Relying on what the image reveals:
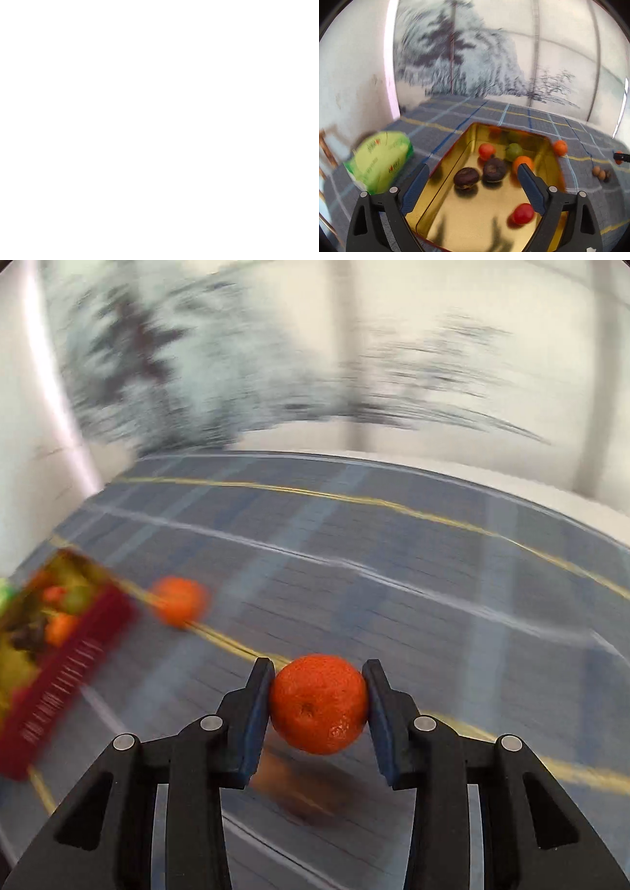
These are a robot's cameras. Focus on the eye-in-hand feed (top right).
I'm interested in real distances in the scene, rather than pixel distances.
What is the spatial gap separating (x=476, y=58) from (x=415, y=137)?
0.56 metres

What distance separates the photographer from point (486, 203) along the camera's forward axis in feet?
0.49

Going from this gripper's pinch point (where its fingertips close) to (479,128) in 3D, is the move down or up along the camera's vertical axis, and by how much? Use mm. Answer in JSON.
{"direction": "up", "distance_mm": 42}

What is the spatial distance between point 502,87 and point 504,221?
0.67 metres

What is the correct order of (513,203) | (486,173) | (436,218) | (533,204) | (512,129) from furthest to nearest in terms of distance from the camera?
(512,129)
(486,173)
(513,203)
(436,218)
(533,204)

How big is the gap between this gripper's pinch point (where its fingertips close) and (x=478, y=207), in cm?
7.4

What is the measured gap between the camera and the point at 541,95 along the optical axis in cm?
62.5

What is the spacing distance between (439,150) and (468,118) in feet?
0.56

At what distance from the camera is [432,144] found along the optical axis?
26.4cm

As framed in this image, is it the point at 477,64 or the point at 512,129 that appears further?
the point at 477,64

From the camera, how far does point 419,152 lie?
0.23 metres

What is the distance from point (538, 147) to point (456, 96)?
1.726 ft

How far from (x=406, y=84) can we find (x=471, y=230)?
0.91 metres

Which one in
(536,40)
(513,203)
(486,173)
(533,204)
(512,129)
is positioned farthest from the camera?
(536,40)

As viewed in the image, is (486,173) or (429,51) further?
(429,51)

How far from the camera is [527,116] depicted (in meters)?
0.44

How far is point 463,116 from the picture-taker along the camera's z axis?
1.335 feet

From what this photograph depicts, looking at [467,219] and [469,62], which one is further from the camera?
[469,62]

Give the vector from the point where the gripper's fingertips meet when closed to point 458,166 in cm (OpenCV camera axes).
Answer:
(-2.7, 2.8, 7.7)

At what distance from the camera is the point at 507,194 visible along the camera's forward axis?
163 mm

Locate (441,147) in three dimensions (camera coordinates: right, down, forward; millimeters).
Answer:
(-70, 35, 257)

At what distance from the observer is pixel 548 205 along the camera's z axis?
0.173 feet

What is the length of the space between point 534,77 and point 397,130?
0.72 metres

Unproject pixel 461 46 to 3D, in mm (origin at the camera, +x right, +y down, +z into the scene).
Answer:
(-67, -487, 557)

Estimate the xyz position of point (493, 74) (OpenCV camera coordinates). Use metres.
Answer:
(0.112, -0.329, 0.624)

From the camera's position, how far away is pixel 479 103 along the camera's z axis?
1.790 feet

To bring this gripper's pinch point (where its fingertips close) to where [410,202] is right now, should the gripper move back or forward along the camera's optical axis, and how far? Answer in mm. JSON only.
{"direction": "back", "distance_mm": 68}
